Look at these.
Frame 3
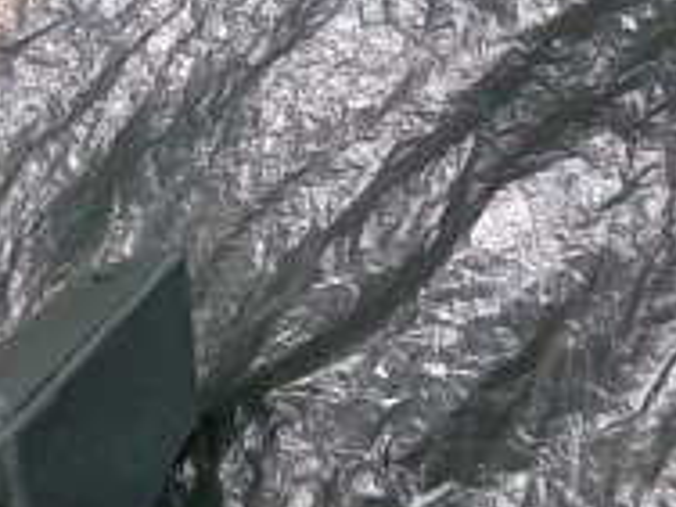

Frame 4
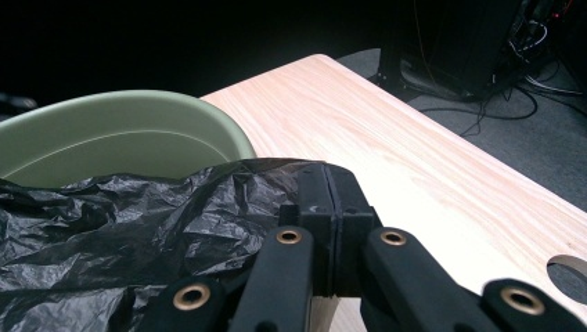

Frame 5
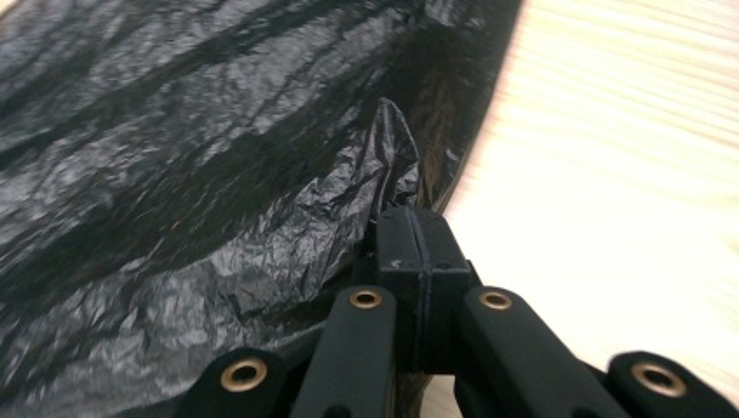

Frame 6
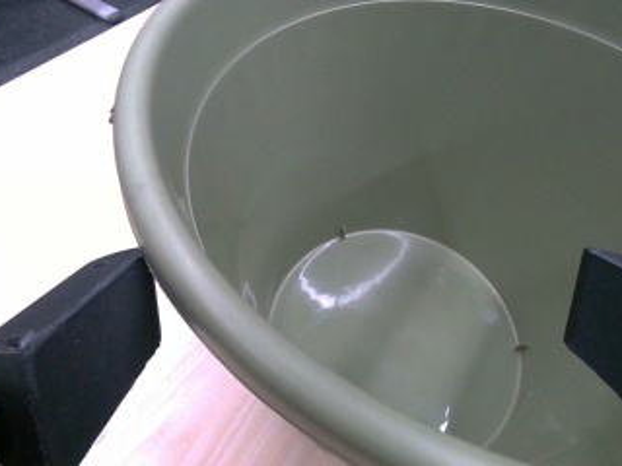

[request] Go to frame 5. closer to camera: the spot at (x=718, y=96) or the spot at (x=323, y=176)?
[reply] When the spot at (x=718, y=96) and the spot at (x=323, y=176) are compared by distance to the camera, the closer is the spot at (x=323, y=176).
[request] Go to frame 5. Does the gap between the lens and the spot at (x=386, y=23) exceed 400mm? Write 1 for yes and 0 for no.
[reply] 0
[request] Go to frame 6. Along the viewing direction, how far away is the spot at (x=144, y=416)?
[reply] The camera is separated from the spot at (x=144, y=416) by 247mm.
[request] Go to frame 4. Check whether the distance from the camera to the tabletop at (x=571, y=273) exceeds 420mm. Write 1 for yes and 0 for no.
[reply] 0
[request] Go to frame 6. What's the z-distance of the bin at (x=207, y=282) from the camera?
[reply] Relative to the camera, the bin at (x=207, y=282) sits at a depth of 75mm.
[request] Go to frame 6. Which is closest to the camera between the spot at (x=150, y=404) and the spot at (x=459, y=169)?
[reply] Of the spot at (x=150, y=404) and the spot at (x=459, y=169), the camera is closer to the spot at (x=459, y=169).
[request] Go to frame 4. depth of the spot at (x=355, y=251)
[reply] The spot at (x=355, y=251) is at a depth of 78mm.
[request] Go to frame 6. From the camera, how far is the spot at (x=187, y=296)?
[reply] The estimated depth of the spot at (x=187, y=296) from the camera is 75mm.
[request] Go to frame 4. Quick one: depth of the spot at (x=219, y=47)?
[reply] In camera coordinates, the spot at (x=219, y=47) has a depth of 1071mm.
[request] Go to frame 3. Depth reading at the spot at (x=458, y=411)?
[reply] The spot at (x=458, y=411) sits 102mm from the camera.
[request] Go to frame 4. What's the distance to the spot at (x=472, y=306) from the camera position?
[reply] In camera coordinates, the spot at (x=472, y=306) has a depth of 49mm.
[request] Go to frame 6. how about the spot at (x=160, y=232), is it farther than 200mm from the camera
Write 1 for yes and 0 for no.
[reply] 0
